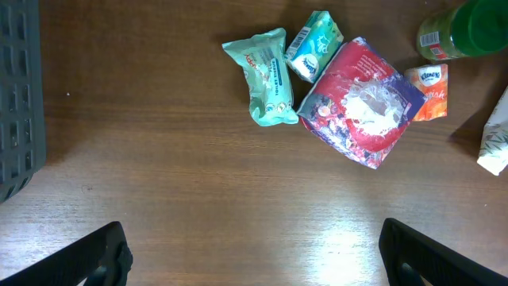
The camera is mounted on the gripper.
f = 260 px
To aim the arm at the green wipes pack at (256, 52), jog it 0.003 meters right and 0.034 meters up.
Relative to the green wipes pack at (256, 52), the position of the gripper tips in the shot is lower.
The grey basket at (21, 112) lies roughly 0.319 meters from the fingertips.
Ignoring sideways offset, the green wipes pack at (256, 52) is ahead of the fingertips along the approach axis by 0.259 meters.
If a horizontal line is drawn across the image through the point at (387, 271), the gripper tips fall above it.
